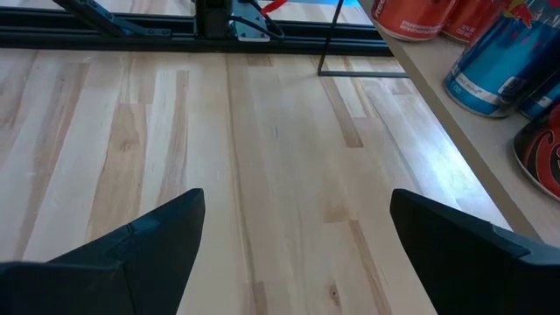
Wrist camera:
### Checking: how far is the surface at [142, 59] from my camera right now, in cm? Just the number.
41.4

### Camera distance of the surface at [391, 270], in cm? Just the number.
27.5

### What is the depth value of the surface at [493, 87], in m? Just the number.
0.185

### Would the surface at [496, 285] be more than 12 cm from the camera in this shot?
No

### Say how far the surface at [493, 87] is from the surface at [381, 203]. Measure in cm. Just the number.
17.0

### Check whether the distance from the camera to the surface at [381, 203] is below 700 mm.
Yes

